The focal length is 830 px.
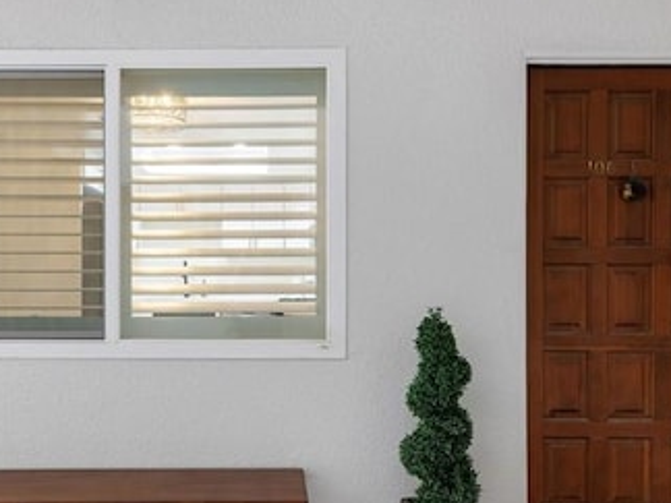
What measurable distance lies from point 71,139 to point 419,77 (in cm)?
161

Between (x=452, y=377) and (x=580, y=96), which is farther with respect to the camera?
(x=580, y=96)

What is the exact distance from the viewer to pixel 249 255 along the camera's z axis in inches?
149

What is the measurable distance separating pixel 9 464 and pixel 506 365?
2287mm

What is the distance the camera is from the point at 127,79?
376cm

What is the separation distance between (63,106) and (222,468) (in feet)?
5.92

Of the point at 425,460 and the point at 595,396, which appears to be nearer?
the point at 425,460

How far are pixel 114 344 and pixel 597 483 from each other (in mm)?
2306

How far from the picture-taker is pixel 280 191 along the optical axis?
12.5ft

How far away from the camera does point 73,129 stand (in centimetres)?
374

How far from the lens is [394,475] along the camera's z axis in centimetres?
375

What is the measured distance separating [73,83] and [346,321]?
166 centimetres

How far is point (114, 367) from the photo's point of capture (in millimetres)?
3646

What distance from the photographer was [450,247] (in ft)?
12.5

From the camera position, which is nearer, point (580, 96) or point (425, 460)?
point (425, 460)

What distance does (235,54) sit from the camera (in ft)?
12.3

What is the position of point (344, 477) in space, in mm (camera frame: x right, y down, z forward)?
(38, 1021, 3722)

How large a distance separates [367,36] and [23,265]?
1884mm

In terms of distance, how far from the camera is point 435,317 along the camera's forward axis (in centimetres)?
349

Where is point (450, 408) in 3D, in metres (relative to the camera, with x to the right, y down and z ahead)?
(0.46, 0.64, 3.38)

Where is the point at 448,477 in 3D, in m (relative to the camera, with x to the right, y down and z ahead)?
(0.45, 0.91, 3.36)
